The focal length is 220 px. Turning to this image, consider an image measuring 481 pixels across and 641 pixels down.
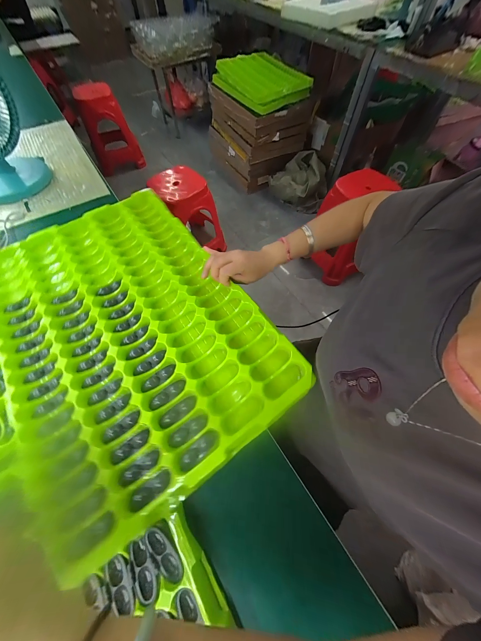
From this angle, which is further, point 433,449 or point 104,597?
point 104,597

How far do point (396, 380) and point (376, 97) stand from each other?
211.9 centimetres

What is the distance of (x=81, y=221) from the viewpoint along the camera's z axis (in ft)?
1.643

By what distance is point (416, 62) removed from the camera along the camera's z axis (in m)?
0.888

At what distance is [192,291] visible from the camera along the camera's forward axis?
16.22 inches

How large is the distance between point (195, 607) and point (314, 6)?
201.5 centimetres

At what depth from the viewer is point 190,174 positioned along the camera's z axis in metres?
1.177

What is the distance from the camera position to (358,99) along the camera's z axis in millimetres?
1145

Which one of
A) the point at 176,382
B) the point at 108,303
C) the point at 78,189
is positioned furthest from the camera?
the point at 78,189

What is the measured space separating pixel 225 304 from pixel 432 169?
194.8 cm

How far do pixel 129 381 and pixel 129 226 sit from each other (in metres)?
0.355

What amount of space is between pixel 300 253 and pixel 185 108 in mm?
2649

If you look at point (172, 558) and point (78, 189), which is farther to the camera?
point (78, 189)

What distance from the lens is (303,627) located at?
263mm

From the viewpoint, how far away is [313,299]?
132.9 cm

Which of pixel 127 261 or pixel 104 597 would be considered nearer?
pixel 104 597

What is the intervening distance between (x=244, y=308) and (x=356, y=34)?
5.270 ft

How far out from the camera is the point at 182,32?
176.6 cm

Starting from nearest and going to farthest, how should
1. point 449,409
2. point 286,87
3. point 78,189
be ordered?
point 449,409
point 78,189
point 286,87

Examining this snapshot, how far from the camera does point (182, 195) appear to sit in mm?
1287

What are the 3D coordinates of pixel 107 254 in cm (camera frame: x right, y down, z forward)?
(-27.2, -13.5, 44.8)

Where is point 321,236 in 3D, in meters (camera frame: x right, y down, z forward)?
(0.154, -0.159, 0.417)

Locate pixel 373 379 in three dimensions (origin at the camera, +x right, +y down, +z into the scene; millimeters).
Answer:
(137, 61, 227)
